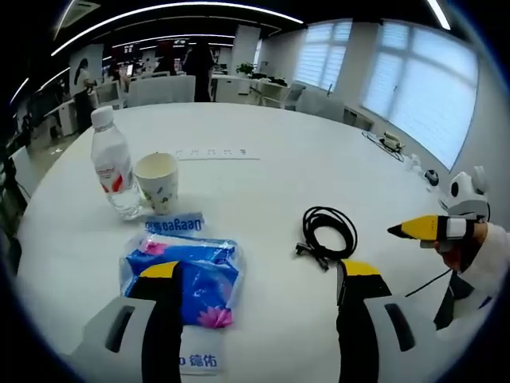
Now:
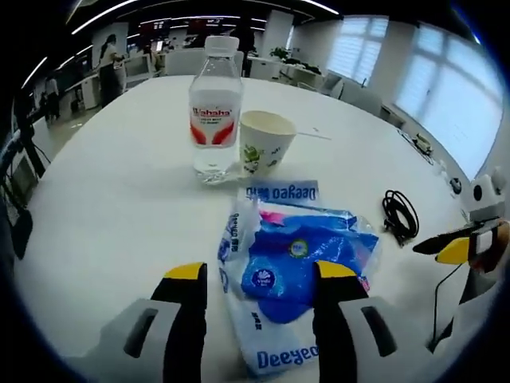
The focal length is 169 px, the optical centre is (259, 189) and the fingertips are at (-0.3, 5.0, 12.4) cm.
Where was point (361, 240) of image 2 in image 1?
[223, 273]
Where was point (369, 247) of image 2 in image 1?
[230, 281]
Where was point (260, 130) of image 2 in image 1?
[141, 177]
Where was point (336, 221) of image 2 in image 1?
[212, 251]
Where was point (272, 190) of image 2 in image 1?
[161, 223]
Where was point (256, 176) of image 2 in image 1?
[158, 211]
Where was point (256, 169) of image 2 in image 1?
[154, 205]
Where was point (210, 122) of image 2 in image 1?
[106, 177]
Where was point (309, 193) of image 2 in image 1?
[195, 224]
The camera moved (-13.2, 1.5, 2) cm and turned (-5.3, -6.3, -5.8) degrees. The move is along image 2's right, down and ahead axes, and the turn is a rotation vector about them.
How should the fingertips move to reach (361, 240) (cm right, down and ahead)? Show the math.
Same point in image 1: (223, 273)
Lens distortion: too large to triangulate
Depth ≈ 14.3 cm
Right of the camera ≈ 10.3 cm
Down from the camera ≈ 5.2 cm
Offset = (right, down, depth) - fingertips = (10.3, 5.2, 14.3) - (-0.3, 5.0, 12.4) = (10.6, 0.2, 1.9) cm
If I closed now, would that point be between the fingertips? no
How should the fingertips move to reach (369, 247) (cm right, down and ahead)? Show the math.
Same point in image 1: (230, 281)
Lens distortion: too large to triangulate
Depth ≈ 13.8 cm
Right of the camera ≈ 11.2 cm
Down from the camera ≈ 5.9 cm
Offset = (right, down, depth) - fingertips = (11.2, 5.9, 13.8) - (-0.3, 5.0, 12.4) = (11.5, 0.9, 1.4) cm
If I closed now, would that point be between the fingertips? no
